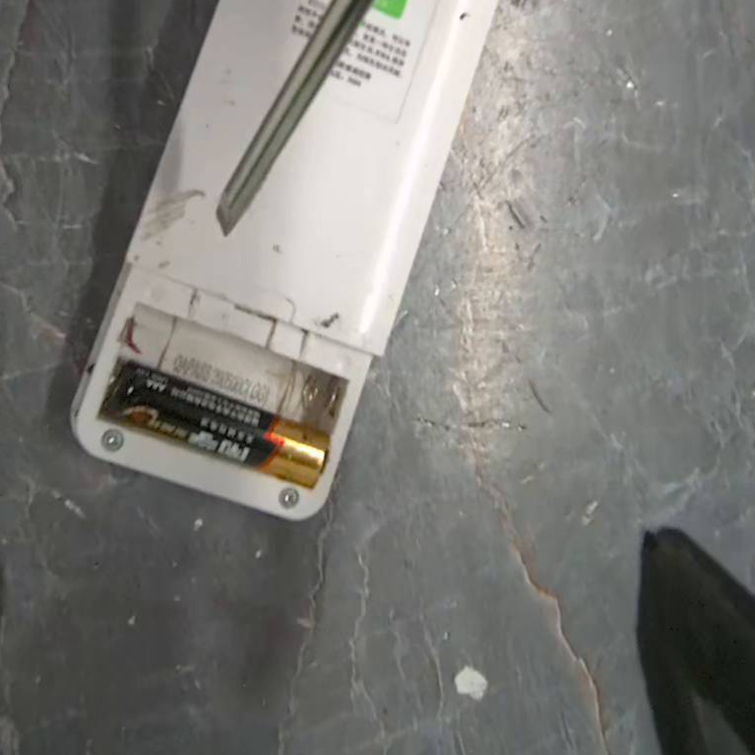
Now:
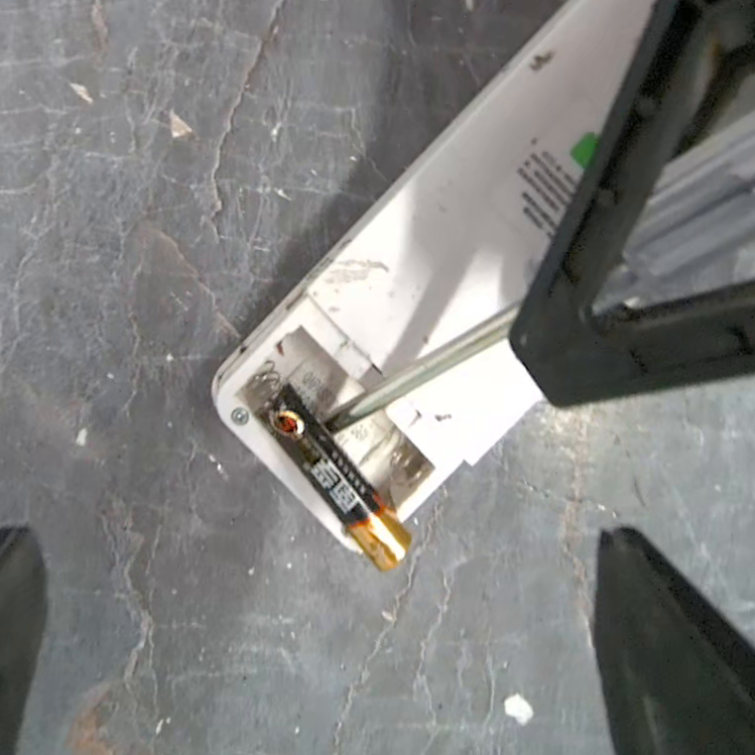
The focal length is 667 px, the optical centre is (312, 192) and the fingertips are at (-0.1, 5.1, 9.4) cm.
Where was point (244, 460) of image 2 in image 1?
[98, 484]
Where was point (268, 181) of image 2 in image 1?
[65, 146]
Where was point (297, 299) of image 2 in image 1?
[127, 270]
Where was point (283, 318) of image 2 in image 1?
[119, 297]
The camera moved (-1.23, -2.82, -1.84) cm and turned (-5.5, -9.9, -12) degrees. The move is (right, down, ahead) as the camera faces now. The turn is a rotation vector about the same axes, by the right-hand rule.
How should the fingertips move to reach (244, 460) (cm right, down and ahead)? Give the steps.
Match in image 1: (98, 484)
Lens distortion: small
With the camera's turn undone = (98, 484) rotated by (5.5, 9.9, 12) degrees = (179, 365)
Shift in y = 365 - 460 = -95 px
Pixels from centre = 365 - 192 = 173 px
Depth = (focal length * move down - pixels from centre * move ahead) / shift = (667 * (-2.82) - 173 * (-1.84)) / (-95) = (-1880.94 - (-318.32)) / (-95) = -1562.62 / (-95) = 16.4 cm
Right of the camera: about -1.7 cm
Down from the camera: about 6.2 cm
Offset = (right, down, depth) - fingertips = (-1.7, 6.2, 16.4) - (-0.1, 5.1, 9.4) = (-1.6, 1.1, 7.0) cm
Between the fingers? no
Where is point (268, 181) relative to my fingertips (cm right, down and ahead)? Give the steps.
Match in image 1: (65, 146)
Lens distortion: small
With the camera's turn undone = (65, 146) rotated by (5.5, 9.9, 12) degrees = (207, 48)
Shift in y = 48 - 181 = -133 px
Pixels from centre = 48 - 192 = -144 px
Depth = (focal length * move down - pixels from centre * move ahead) / shift = (667 * (-2.82) - (-144) * (-1.84)) / (-133) = (-1880.94 - 264.96) / (-133) = -2145.9 / (-133) = 16.1 cm
Right of the camera = (x - centre x) * depth / focal length = (268 - 312) * 16.1 / 667 = -1.1 cm
Down from the camera = (y - centre y) * depth / focal length = (181 - 192) * 16.1 / 667 = -0.3 cm
Offset = (right, down, depth) - fingertips = (-1.1, -0.3, 16.1) - (-0.1, 5.1, 9.4) = (-1.0, -5.4, 6.7) cm
Between the fingers? no
